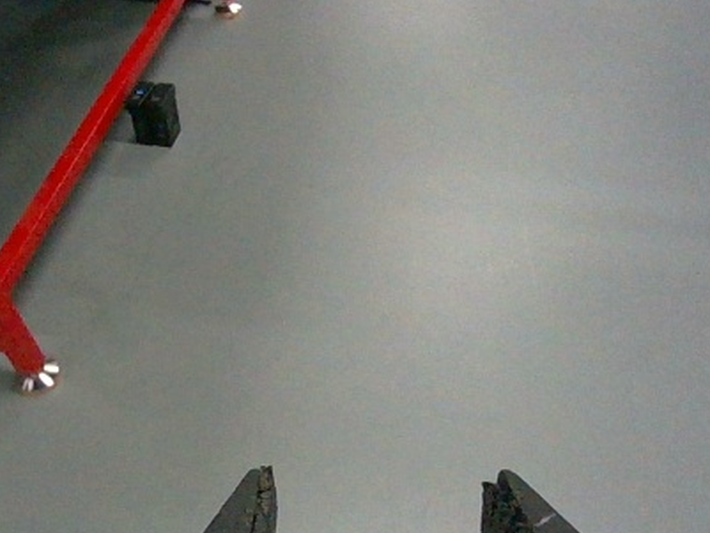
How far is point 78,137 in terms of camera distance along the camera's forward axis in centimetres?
148.9

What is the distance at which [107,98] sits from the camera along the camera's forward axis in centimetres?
159.3

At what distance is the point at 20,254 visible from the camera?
1.256 metres

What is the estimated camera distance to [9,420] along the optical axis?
1.181 m

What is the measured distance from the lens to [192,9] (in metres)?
2.210

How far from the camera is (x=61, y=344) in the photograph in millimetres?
1300

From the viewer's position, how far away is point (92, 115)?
154.3cm
